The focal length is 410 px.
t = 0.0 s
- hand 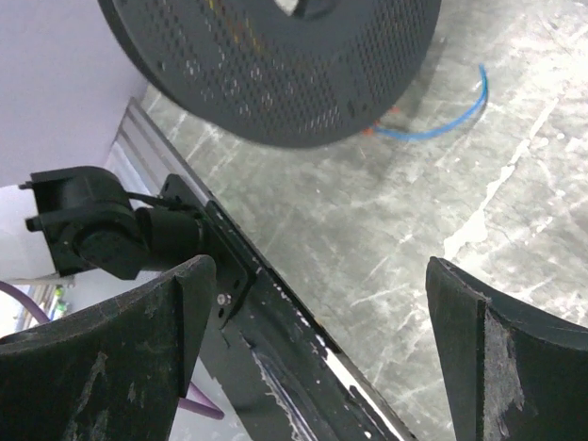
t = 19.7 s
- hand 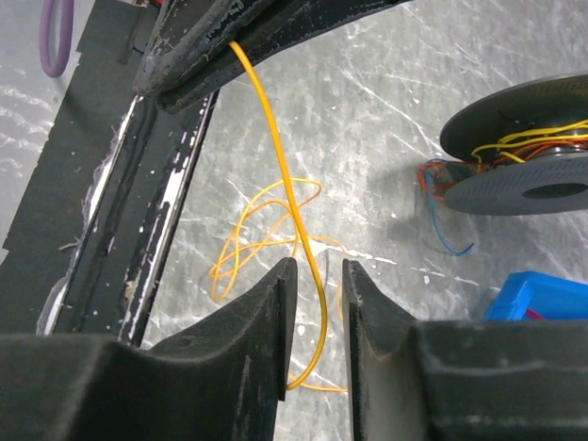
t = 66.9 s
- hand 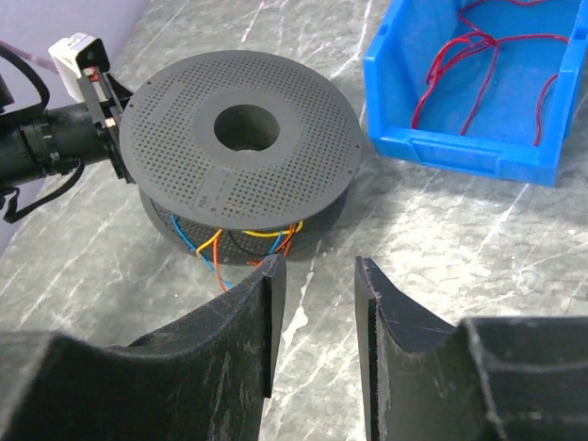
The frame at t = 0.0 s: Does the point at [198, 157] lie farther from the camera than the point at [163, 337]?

yep

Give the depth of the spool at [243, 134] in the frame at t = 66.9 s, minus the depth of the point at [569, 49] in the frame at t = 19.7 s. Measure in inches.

-5.7 in

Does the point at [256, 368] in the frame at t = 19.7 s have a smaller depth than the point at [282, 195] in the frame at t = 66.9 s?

yep

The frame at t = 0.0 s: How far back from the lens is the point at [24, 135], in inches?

22.9 in

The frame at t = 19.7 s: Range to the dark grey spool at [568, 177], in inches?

12.1 in

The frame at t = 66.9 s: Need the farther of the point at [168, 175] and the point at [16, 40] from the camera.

the point at [16, 40]

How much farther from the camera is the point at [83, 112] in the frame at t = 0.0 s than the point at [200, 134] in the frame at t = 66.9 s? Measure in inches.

10.6 in

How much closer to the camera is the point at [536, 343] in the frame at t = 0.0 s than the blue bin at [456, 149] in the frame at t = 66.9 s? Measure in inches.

9.7 in

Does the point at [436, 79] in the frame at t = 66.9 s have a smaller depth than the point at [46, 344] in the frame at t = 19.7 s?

nope

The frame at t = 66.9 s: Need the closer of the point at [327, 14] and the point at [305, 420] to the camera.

the point at [305, 420]

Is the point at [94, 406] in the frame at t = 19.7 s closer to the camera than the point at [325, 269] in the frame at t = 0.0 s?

yep

